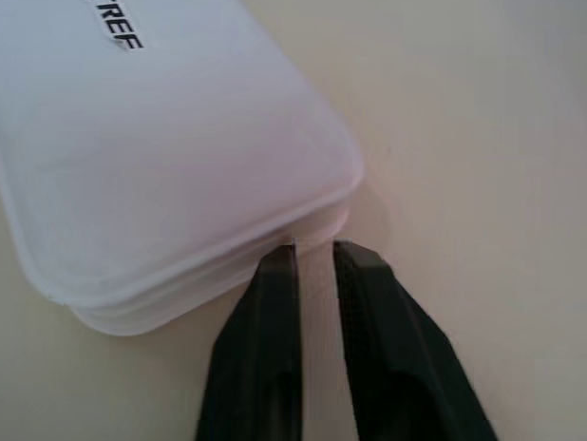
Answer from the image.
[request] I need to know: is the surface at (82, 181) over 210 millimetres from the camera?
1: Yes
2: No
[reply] 2
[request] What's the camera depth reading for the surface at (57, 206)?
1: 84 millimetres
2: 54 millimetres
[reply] 1
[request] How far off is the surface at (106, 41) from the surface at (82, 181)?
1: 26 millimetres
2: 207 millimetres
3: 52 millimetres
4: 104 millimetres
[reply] 3
